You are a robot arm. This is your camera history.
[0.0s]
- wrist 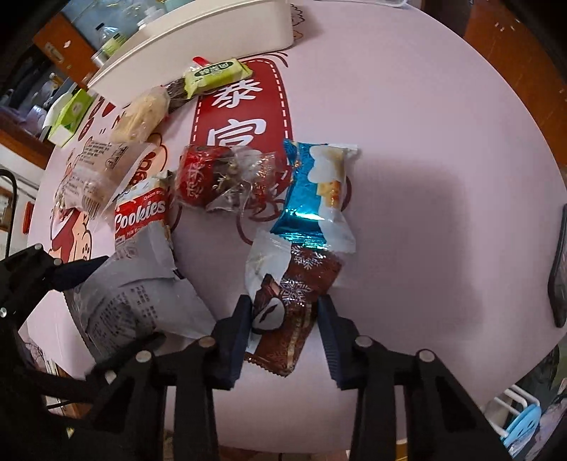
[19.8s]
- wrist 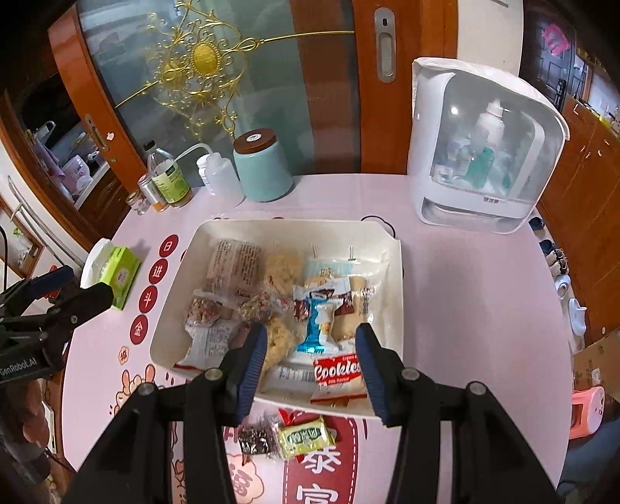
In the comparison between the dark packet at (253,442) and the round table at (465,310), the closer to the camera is the dark packet.
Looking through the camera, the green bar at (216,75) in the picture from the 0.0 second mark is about 0.170 m away.
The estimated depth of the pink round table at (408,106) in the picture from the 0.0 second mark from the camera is 0.148 m.
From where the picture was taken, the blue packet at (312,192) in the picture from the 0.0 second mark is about 0.117 m away.
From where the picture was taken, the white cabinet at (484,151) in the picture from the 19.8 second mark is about 0.265 m away.
